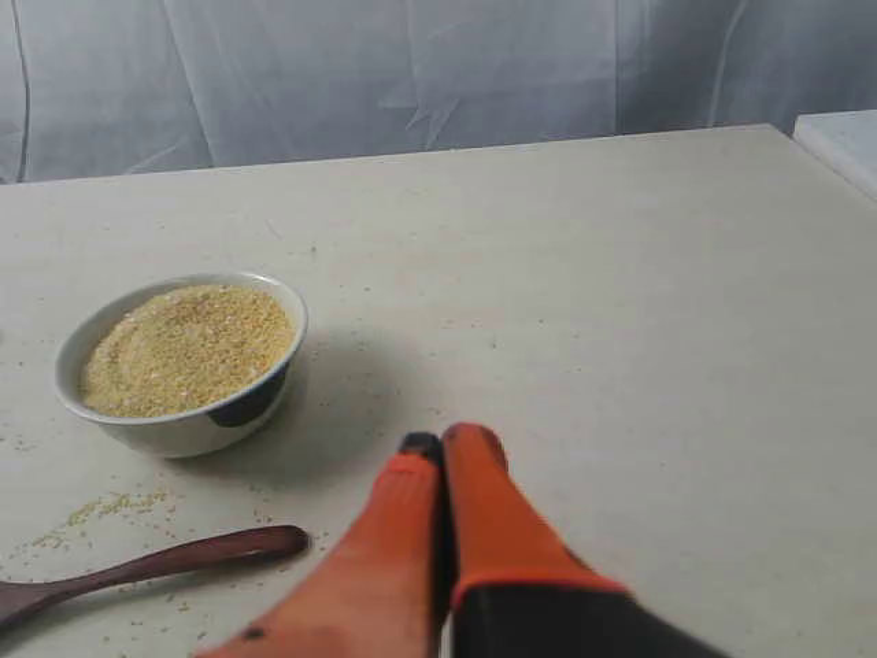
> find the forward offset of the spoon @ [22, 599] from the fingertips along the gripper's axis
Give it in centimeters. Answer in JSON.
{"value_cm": 12.5}
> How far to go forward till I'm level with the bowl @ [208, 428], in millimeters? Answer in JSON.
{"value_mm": 177}
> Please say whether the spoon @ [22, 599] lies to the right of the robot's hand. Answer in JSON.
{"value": false}
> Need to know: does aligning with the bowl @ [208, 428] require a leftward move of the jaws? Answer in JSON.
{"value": true}
